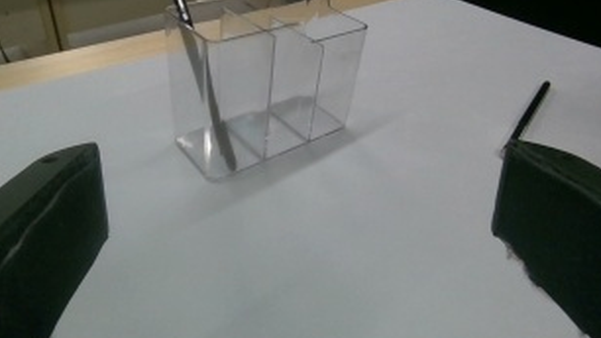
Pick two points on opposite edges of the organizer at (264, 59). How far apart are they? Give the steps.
Actual size ≈ 13.4 cm
Opposite edges: (171, 96), (359, 63)
Size in pixels = sqrt((359 - 171)^2 + (96 - 63)^2) = 191 px
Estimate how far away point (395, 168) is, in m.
0.305
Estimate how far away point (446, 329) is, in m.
0.208
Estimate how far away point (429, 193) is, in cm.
28.6
